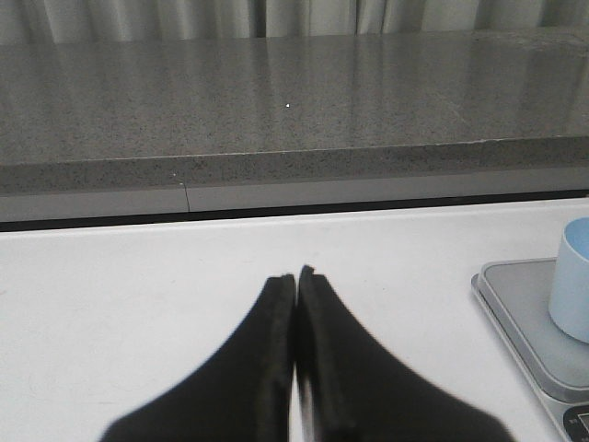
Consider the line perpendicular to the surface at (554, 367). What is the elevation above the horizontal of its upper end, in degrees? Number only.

87

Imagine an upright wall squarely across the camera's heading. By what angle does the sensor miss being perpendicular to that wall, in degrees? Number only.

55

